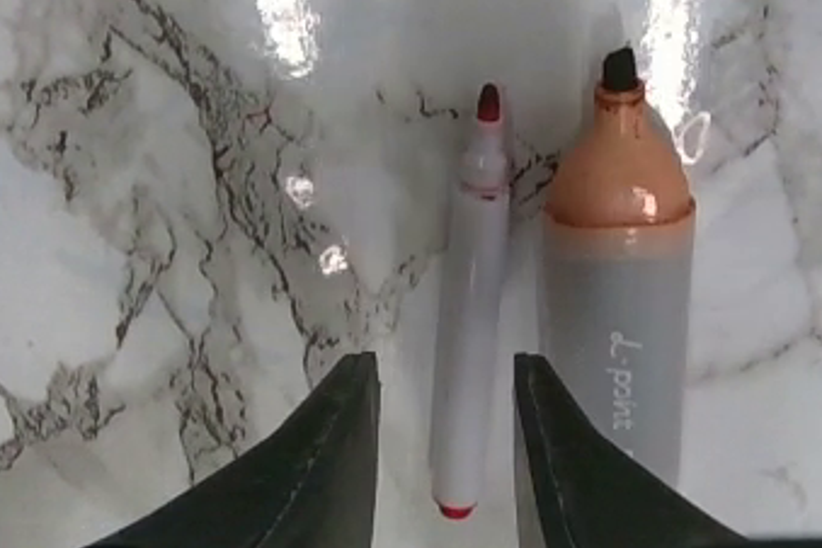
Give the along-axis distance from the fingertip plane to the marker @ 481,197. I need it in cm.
2.3

